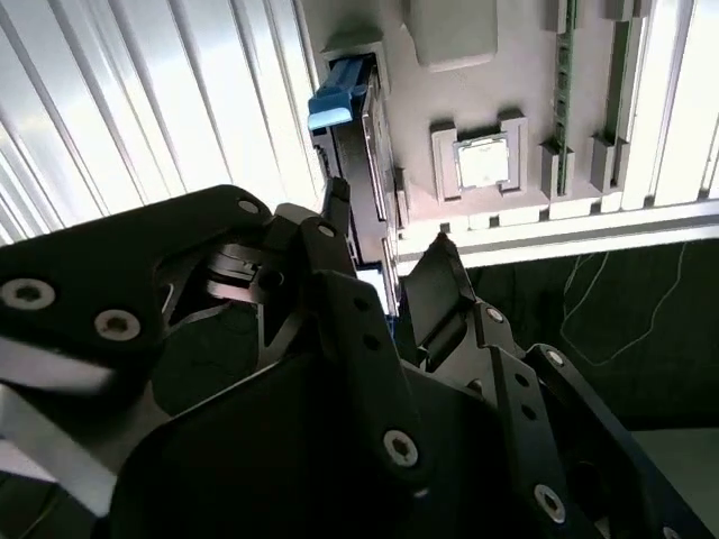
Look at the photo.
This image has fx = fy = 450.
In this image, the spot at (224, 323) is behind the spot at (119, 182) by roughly 105.3 centimetres.
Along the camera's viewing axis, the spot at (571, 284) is 138.1 centimetres out.
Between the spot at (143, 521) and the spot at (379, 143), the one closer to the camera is the spot at (143, 521).
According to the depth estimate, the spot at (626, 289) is 138.6 centimetres from the camera.
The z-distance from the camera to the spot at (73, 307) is 6.4 centimetres.
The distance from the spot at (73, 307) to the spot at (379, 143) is 17.0 centimetres.
